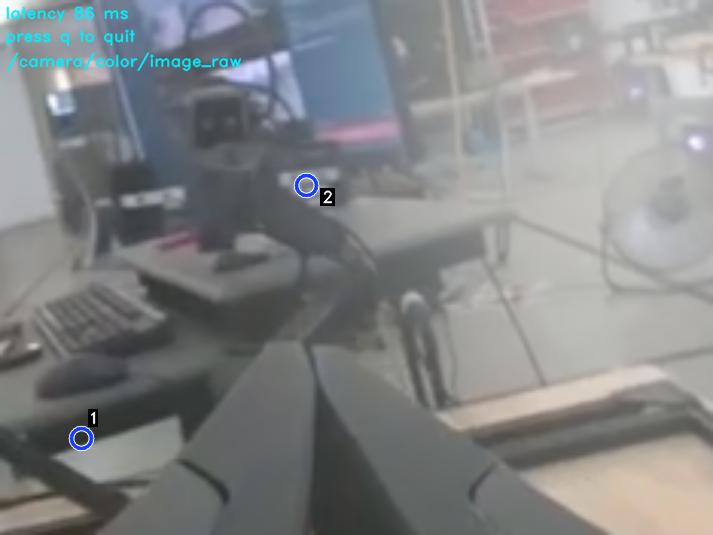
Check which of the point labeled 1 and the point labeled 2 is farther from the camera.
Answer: My answer is the point labeled 1.
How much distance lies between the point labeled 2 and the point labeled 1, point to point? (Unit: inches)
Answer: They're about 20 inches apart.
